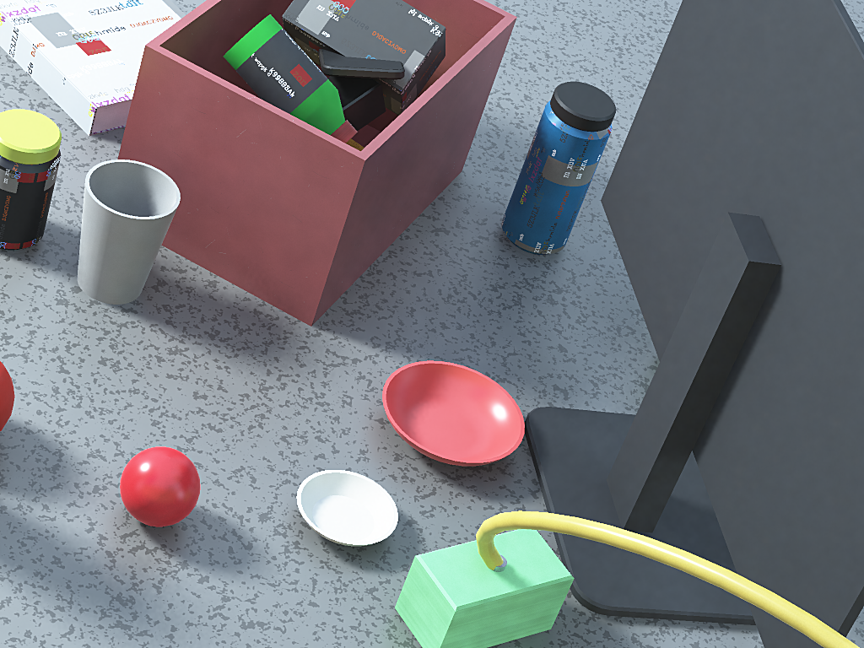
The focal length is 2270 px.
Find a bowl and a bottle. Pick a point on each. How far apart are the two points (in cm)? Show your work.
Bowl: pixel (347, 508), depth ≈ 168.1 cm
Bottle: pixel (288, 78), depth ≈ 180.4 cm
Gap in the image plane ≈ 33.6 cm
Depth gap = 180.4 - 168.1 = 12.3 cm
Distance = sqrt(gap in the image plane^2 + depth gap^2) = sqrt(33.6^2 + 12.3^2) = 35.8 cm
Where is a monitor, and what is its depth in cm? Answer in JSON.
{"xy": [734, 329], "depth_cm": 161.9}
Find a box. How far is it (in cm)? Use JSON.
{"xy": [372, 39], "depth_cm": 189.2}
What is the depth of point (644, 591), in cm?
169.4
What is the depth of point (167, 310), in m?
1.805
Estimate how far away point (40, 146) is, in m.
1.750
